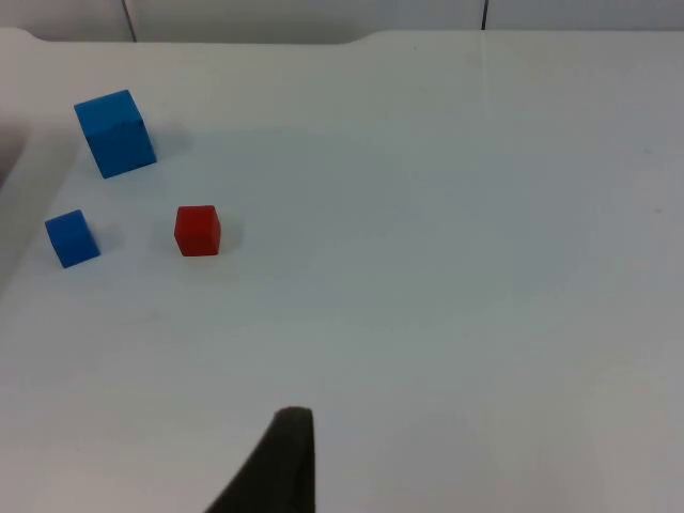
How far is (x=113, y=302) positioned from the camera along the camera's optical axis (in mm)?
496

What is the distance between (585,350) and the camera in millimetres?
451

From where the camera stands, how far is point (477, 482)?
1.291 feet

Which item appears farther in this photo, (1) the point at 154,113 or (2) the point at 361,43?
(2) the point at 361,43

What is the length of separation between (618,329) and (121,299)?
0.36m

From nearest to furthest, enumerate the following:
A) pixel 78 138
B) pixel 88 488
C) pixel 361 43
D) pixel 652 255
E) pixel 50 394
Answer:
pixel 88 488
pixel 50 394
pixel 652 255
pixel 78 138
pixel 361 43

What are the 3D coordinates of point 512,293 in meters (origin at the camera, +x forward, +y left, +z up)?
(0.486, -0.128, -0.014)

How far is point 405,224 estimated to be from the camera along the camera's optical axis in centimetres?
53.7

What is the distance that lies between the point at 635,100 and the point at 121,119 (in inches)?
18.77

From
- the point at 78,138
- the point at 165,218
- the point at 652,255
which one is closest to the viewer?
the point at 652,255

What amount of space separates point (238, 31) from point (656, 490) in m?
0.63

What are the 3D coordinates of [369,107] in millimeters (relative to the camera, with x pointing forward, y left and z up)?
(644, -28, 166)

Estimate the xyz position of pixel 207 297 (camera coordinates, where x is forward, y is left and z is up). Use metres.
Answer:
(0.496, 0.101, -0.017)

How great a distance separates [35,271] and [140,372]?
140 millimetres

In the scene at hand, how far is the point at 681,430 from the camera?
0.41m

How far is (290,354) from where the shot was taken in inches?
18.07

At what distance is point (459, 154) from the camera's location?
59.2cm

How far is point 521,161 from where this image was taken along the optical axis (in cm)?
58.2

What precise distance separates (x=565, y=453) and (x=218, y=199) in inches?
13.48

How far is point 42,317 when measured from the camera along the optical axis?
1.604ft

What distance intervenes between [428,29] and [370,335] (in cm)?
42.4

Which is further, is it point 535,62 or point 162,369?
point 535,62
